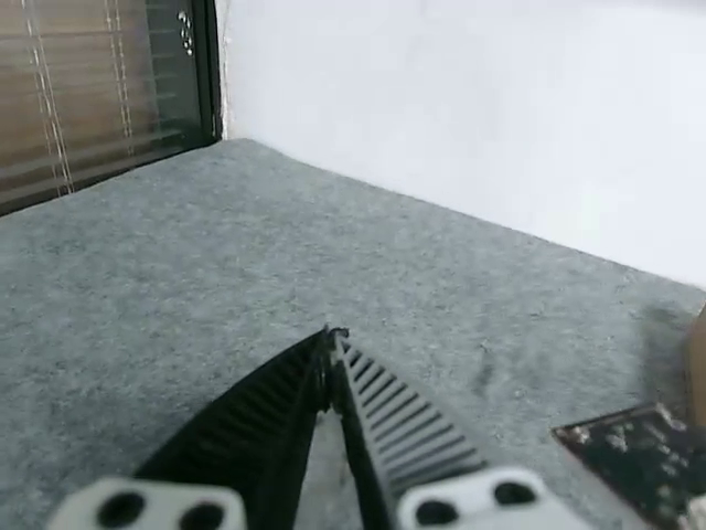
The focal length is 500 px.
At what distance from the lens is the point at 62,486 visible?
0.23 metres

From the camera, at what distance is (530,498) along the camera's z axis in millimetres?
76

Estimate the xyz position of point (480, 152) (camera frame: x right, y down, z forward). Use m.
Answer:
(0.116, -0.102, 0.459)

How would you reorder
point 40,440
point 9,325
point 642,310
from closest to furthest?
point 40,440 → point 9,325 → point 642,310

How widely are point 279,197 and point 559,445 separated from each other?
328 mm

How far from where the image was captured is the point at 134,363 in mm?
292

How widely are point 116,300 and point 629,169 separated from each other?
15.78 inches

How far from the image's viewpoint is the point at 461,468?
0.272ft

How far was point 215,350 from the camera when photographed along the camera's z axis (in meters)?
0.31

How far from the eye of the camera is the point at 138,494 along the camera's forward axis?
0.244 feet

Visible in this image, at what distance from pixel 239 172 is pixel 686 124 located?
0.40 meters

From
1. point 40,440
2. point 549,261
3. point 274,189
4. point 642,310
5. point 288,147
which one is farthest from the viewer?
point 288,147

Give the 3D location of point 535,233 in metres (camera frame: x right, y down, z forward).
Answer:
(0.169, -0.028, 0.466)

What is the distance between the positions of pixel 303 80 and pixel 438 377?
1.156 feet

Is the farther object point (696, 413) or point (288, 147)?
point (288, 147)

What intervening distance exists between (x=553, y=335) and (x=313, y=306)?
6.62 inches

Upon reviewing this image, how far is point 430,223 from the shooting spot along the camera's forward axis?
18.49 inches

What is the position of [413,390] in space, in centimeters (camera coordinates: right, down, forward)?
(1.3, 2.7, 10.5)

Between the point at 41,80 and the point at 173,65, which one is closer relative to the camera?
the point at 41,80

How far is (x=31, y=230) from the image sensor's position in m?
0.40

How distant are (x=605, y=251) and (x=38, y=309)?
44.3cm

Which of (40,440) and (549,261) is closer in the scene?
(40,440)

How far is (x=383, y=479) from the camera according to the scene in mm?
82
